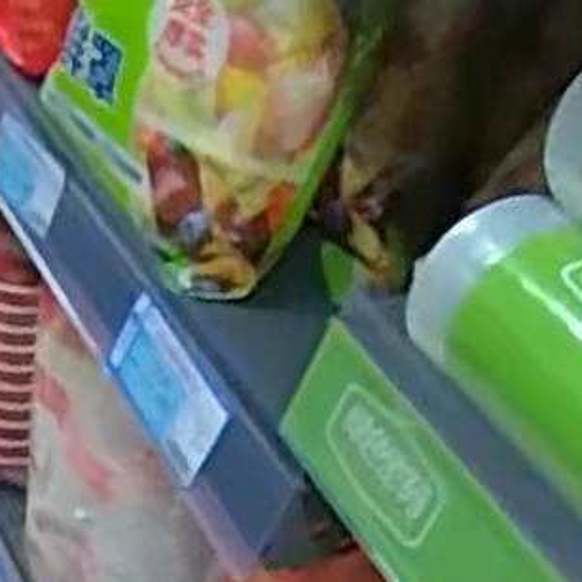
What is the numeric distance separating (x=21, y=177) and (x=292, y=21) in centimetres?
19.1

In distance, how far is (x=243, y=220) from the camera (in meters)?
0.540

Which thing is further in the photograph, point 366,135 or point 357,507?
point 366,135

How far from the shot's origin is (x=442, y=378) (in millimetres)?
380

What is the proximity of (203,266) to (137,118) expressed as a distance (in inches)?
2.51

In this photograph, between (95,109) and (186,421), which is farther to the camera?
(95,109)

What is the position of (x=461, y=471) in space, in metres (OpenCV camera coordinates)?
(0.045, 0.047, 0.376)

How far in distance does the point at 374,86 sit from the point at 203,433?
15.1cm

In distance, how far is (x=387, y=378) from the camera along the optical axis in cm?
40.0

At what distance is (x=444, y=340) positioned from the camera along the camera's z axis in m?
0.372

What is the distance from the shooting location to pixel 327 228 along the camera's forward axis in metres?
0.579

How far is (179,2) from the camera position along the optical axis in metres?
0.524

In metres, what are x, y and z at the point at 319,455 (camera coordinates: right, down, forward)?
(0.008, 0.049, 0.427)

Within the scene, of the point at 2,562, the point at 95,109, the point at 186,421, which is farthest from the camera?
the point at 2,562

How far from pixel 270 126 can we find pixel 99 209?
10.7 cm

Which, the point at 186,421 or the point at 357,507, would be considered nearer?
the point at 357,507

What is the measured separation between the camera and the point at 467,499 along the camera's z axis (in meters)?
0.374

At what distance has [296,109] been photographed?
0.522 m

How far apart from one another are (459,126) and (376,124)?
0.116 feet

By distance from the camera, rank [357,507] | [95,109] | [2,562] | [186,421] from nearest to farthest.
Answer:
[357,507]
[186,421]
[95,109]
[2,562]

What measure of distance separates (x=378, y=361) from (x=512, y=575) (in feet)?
0.238

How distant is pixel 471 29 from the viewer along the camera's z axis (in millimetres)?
545

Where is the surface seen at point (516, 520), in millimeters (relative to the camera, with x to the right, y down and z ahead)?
(56, 57, 361)
